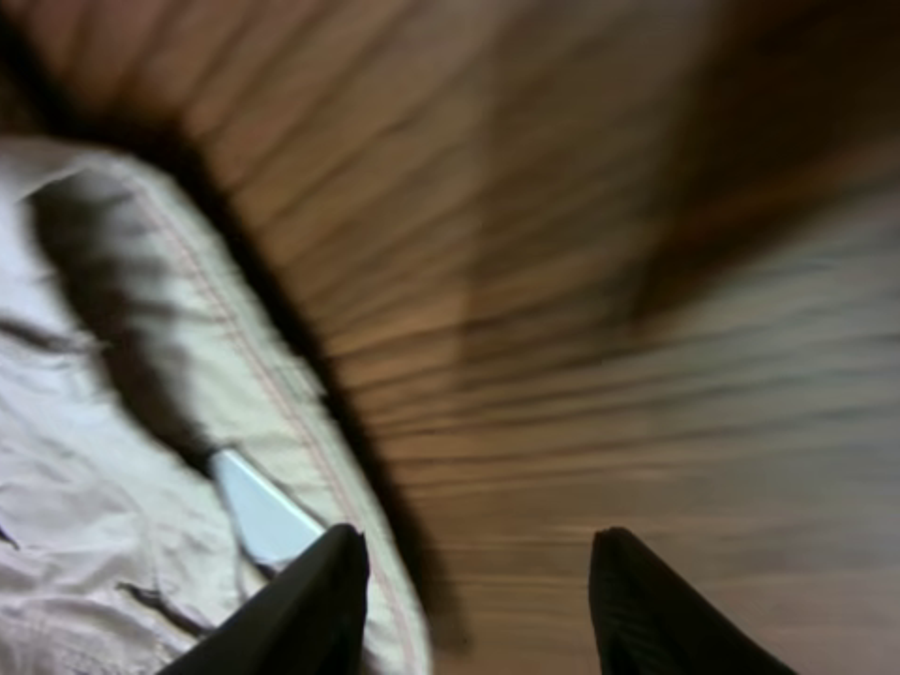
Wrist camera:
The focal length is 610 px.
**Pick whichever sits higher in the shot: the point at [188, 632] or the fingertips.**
The fingertips

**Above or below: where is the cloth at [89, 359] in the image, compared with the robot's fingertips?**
Above

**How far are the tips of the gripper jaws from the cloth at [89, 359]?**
Roughly 4.3 in

